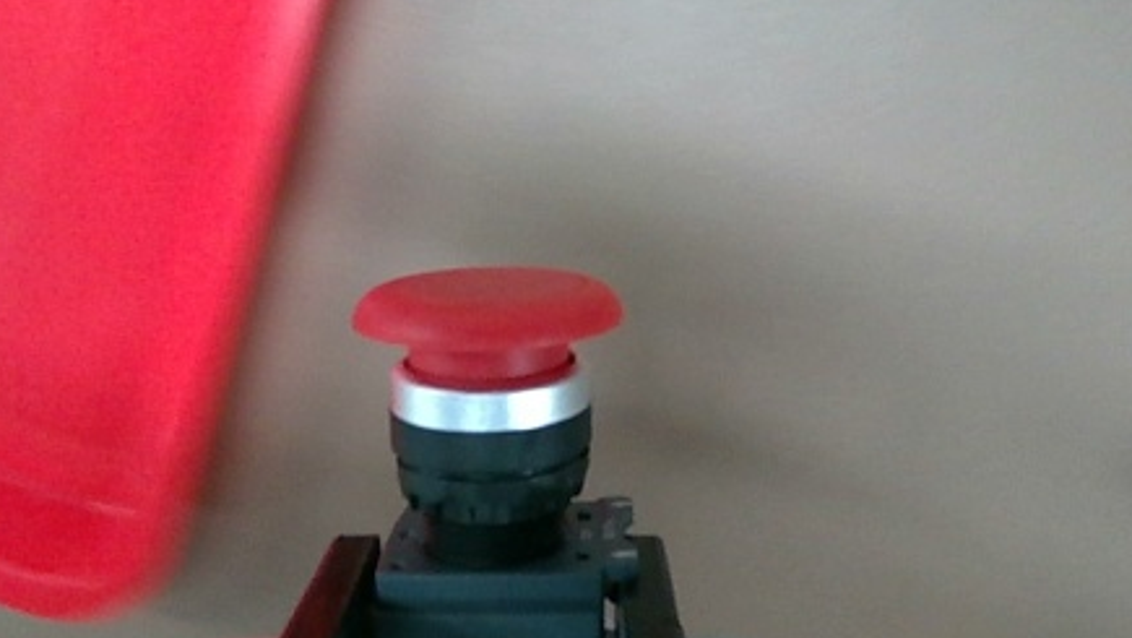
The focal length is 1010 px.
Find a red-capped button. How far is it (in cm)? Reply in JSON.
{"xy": [482, 329], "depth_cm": 13.8}
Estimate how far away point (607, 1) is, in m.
0.298
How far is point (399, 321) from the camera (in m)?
0.148
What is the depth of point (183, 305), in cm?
29.5
